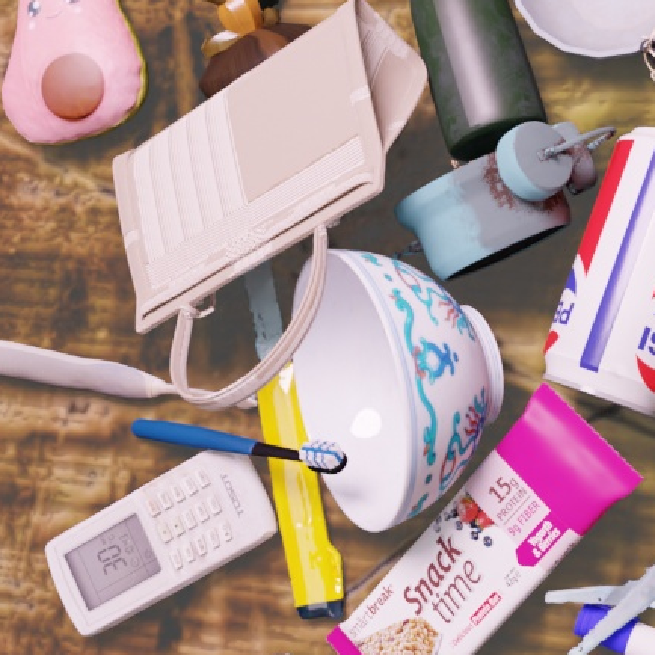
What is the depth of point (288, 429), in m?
0.762
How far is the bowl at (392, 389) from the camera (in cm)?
71.0
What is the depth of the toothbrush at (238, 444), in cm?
75.0
